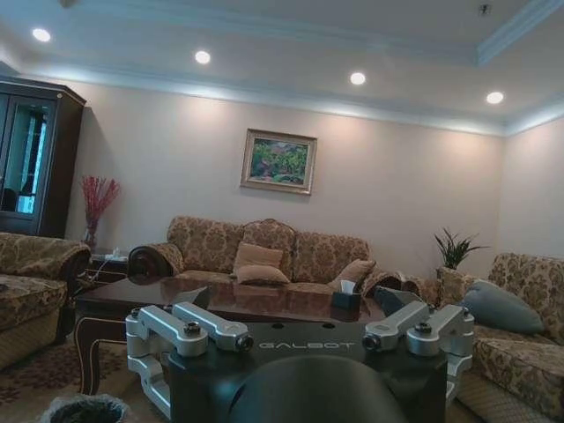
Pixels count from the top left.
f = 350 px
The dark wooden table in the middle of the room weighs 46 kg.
Query: Not the pixel distance, the real one: how far is the table @ 221,299 from pixel 478,68 (m)?
Result: 2.96
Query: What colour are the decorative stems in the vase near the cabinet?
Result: The stems are red.
Query: Looking at this photo, is the table @ 221,299 or the spot @ 84,409 farther from where the picture was taken?
Result: table
Query: What's the straight distance from the spot @ 84,409 over to pixel 513,224 (m)?
Result: 4.14
Query: From the camera, how far is pixel 184,16 (m)?
Result: 2.86
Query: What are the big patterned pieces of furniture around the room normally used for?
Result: Sitting and relaxing
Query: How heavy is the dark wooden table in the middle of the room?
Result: The dark wooden table weighs 46 kg.
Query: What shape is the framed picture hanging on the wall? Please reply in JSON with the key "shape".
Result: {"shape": "rectangular"}
